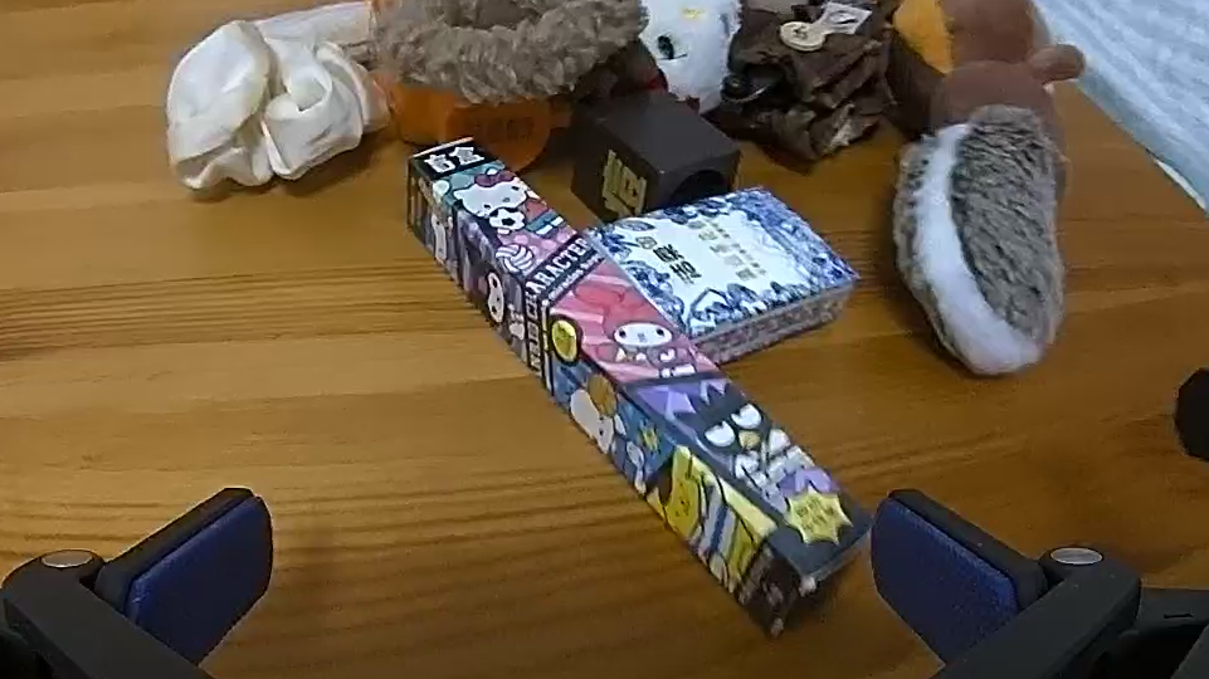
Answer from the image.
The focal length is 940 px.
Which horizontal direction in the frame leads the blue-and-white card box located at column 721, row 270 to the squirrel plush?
right

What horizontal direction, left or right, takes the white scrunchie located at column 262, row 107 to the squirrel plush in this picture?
right

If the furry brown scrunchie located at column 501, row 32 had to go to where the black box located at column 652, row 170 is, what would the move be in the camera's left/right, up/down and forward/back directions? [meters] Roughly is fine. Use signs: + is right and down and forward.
[0.04, 0.04, 0.01]

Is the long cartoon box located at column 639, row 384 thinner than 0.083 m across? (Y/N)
Y

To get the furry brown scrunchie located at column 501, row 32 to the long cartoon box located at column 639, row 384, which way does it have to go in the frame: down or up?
down

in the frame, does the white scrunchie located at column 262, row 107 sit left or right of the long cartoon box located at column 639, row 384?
left

